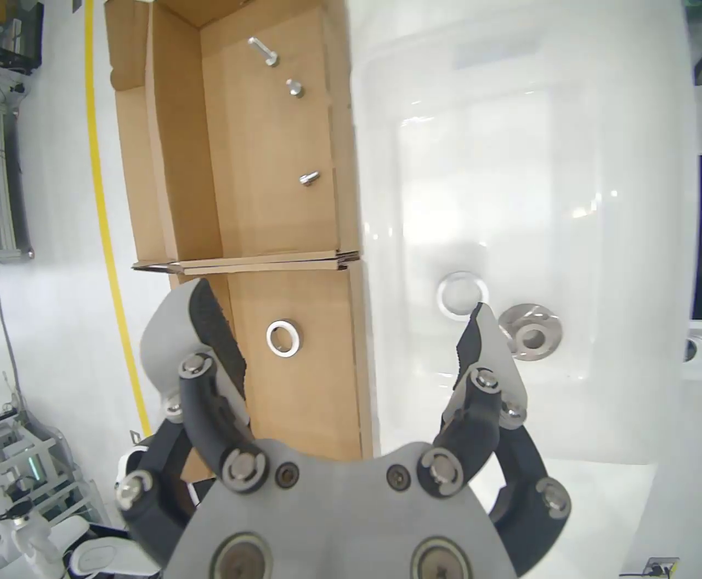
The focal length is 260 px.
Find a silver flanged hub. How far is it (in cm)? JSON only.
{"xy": [532, 328], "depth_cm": 23.0}
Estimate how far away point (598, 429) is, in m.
0.241
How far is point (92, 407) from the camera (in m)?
2.075
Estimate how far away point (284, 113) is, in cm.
29.8
